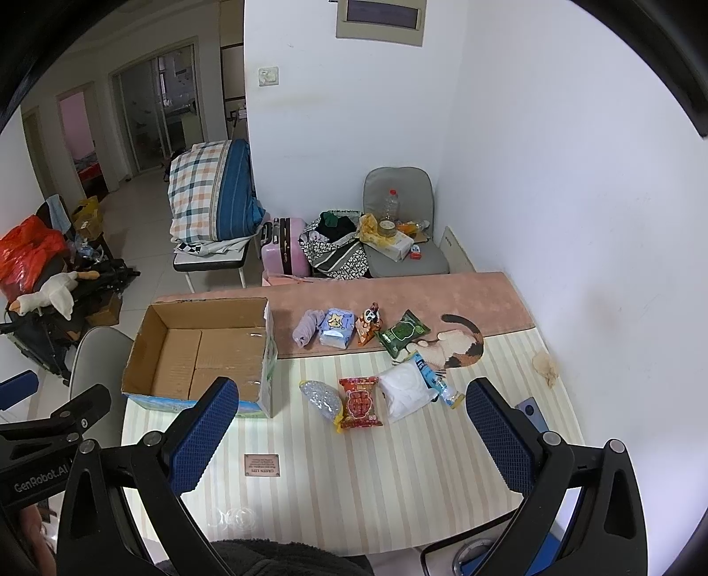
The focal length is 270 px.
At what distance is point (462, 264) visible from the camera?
1189 millimetres

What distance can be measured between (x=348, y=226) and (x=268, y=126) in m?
0.680

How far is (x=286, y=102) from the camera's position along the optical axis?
0.967 metres

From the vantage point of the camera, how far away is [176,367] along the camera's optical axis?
1.862ft

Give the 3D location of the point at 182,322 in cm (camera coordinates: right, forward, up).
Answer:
(-44.9, 62.3, -5.7)

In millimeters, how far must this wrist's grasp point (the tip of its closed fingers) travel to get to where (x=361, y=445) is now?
455

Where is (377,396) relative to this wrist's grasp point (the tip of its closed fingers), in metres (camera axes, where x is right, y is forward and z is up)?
(0.056, 0.446, -0.176)

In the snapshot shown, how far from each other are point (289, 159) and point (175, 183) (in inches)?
25.90

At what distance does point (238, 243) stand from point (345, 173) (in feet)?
2.161

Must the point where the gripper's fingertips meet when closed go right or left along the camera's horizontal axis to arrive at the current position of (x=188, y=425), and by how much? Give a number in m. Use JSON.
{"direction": "left", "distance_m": 0.054}

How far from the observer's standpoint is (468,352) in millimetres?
656

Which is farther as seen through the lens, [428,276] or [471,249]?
[471,249]

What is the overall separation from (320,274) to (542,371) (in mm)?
1054

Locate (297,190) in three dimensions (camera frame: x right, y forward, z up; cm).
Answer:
(-28.5, 133.4, 57.9)

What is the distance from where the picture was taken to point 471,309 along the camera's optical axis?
753 mm

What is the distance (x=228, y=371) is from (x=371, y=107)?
3.982 ft

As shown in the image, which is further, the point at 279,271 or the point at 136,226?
the point at 136,226

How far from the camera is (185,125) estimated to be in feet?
9.636

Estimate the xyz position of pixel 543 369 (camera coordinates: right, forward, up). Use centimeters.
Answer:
(53.6, 60.9, -19.3)

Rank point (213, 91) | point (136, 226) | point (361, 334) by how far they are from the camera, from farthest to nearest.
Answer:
point (213, 91) > point (136, 226) > point (361, 334)

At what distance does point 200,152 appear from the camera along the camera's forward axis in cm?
118.0

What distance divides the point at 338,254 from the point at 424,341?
2.578ft

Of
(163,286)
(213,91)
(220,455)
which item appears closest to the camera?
(220,455)

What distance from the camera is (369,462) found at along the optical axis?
0.478 metres

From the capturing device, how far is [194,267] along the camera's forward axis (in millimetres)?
1259

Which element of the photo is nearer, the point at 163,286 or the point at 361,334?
the point at 361,334

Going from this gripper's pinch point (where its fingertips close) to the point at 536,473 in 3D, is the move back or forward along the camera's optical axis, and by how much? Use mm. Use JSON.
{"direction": "back", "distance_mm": 78}
